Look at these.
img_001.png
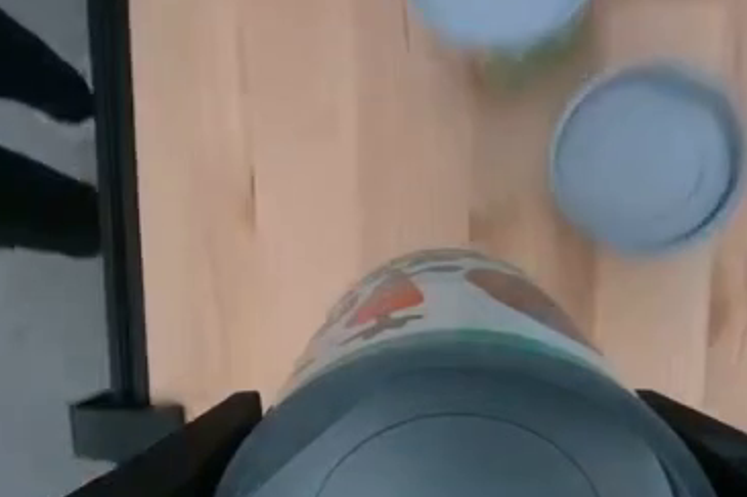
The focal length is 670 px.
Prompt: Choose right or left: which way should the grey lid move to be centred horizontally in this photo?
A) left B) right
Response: A

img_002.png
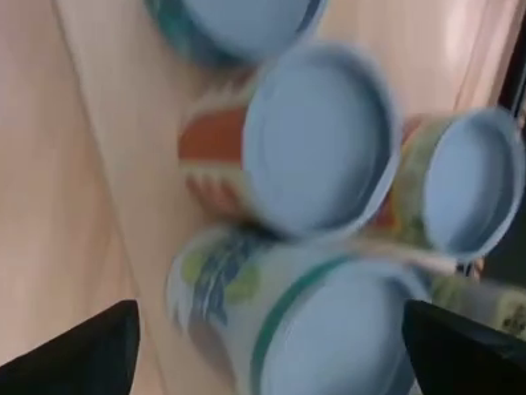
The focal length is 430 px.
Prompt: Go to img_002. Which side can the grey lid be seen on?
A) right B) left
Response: A

